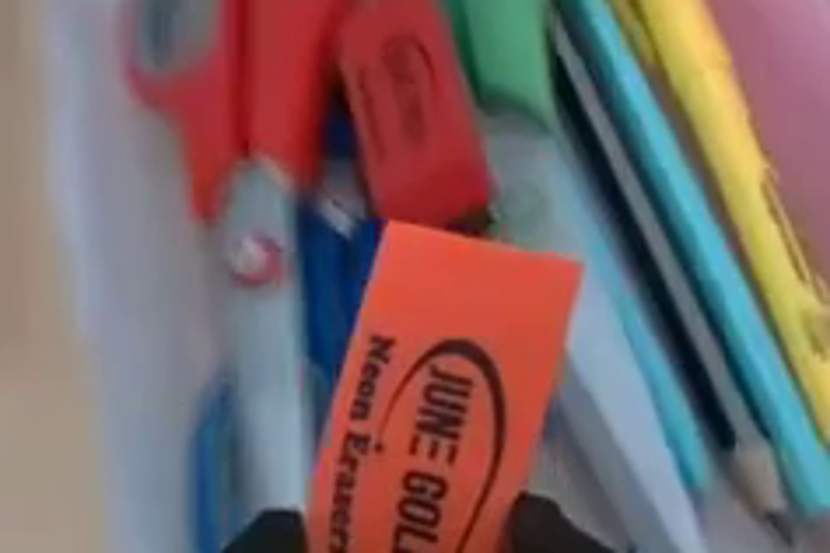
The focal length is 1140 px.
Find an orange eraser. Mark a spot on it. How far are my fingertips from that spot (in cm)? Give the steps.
Where the fingertips would meet: at (391, 551), depth ~ 10.9 cm
Orange eraser: at (436, 477), depth ~ 9.9 cm
Ahead = object depth - fingertip depth = 9.9 - 10.9 = -1.0 cm
Right of the fingertips ~ 0.3 cm
Down from the fingertips ~ -0.8 cm
Total distance = sqrt(ahead**2 + right**2 + down**2) = sqrt((-1.0)**2 + 0.3**2 + (-0.8)**2) = 1.3 cm
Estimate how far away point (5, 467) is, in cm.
21.6
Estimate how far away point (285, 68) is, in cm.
21.7
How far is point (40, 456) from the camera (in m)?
0.216
